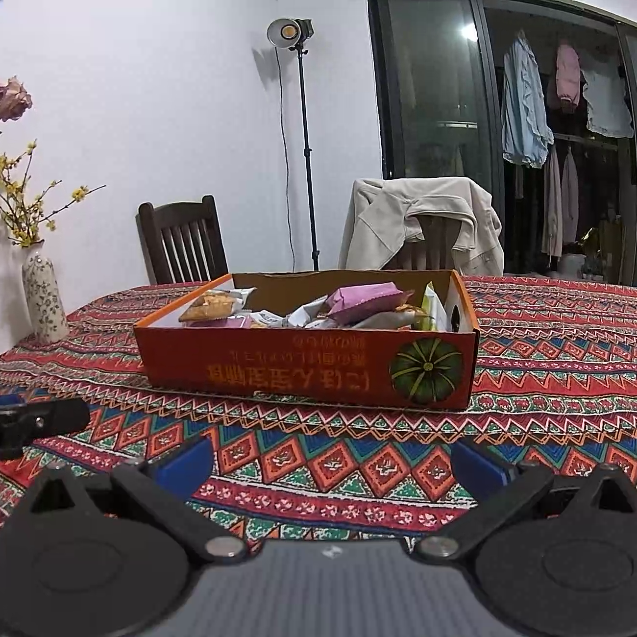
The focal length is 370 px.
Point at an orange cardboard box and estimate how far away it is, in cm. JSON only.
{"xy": [385, 368], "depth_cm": 28.7}
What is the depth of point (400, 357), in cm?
28.0
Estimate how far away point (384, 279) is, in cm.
47.9
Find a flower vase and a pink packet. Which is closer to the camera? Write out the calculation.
Flower vase: at (42, 295), depth: about 49.7 cm
Pink packet: at (353, 304), depth: about 30.6 cm
Compare the depths: 30.6 < 49.7
Answer: pink packet
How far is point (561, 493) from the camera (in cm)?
7.4
